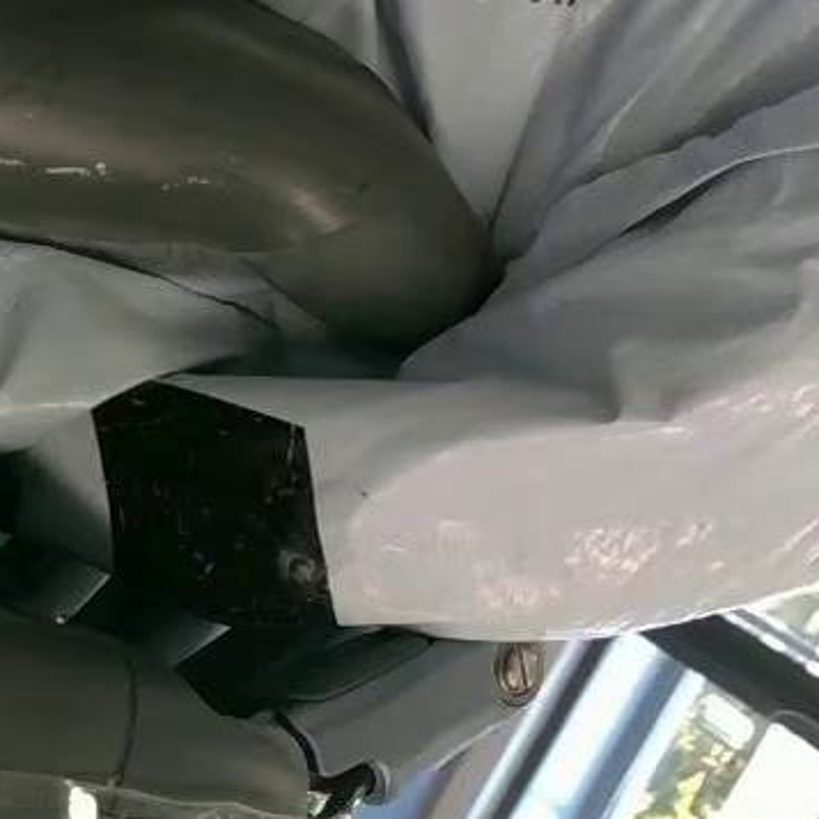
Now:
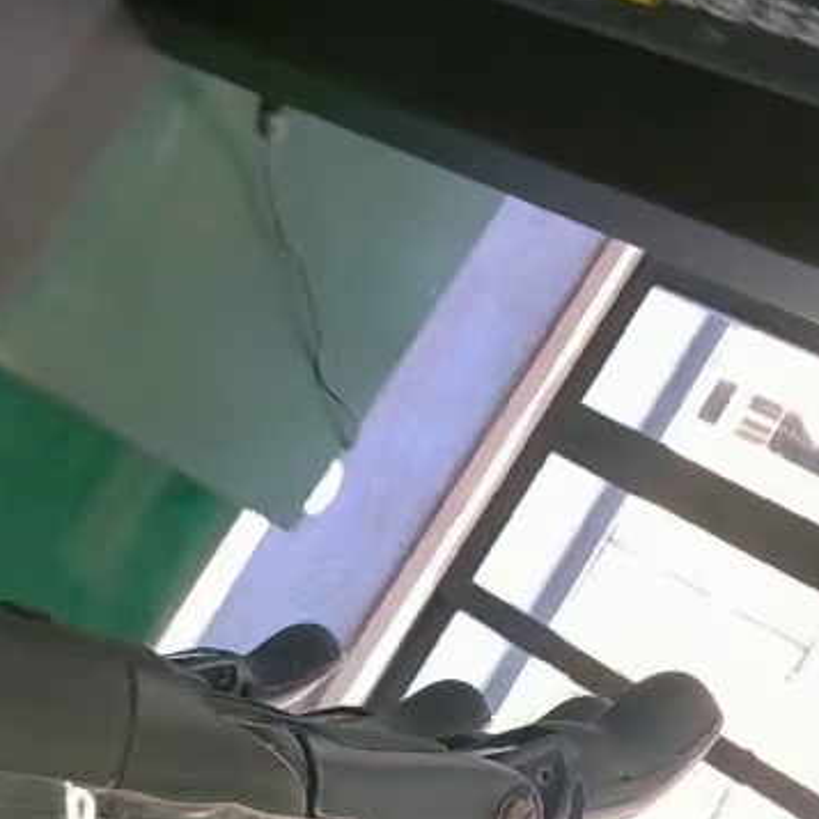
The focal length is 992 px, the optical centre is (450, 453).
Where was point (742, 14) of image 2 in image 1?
out of view
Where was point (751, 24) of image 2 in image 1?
out of view
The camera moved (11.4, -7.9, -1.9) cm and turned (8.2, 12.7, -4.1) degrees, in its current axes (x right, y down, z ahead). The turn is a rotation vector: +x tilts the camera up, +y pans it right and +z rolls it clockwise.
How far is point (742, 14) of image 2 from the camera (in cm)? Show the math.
Same point in image 1: out of view, so can't triangulate
Depth ≈ 32.3 cm
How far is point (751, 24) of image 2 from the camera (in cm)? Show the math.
Same point in image 1: out of view, so can't triangulate
Depth ≈ 32.0 cm
